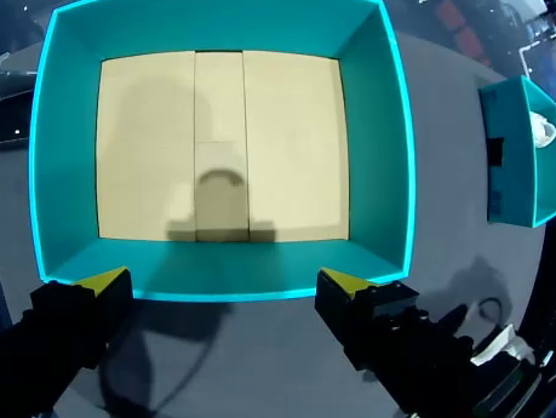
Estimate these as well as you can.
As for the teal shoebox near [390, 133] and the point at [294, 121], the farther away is the point at [294, 121].
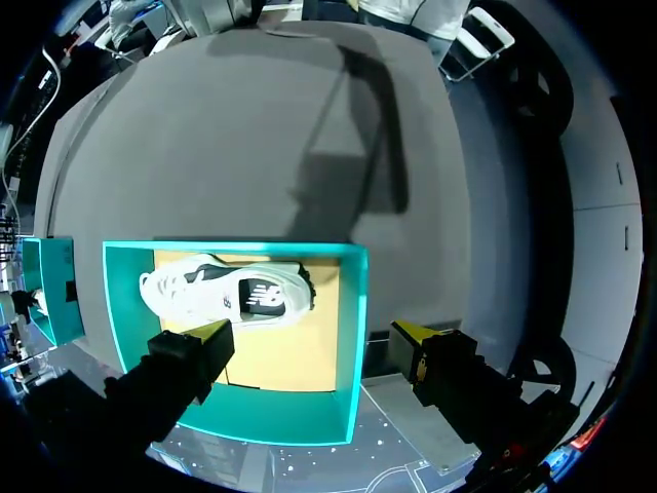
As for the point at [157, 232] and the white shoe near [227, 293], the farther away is the point at [157, 232].
